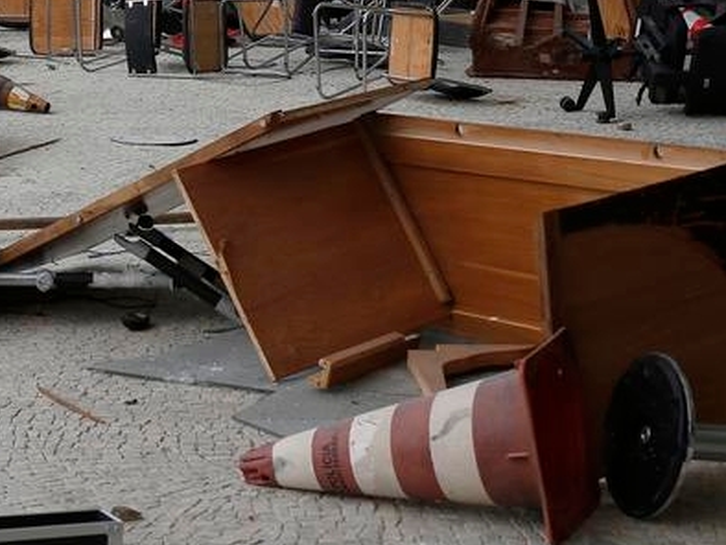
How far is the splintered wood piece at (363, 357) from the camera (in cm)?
593.8
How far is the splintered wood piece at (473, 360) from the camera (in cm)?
574.6
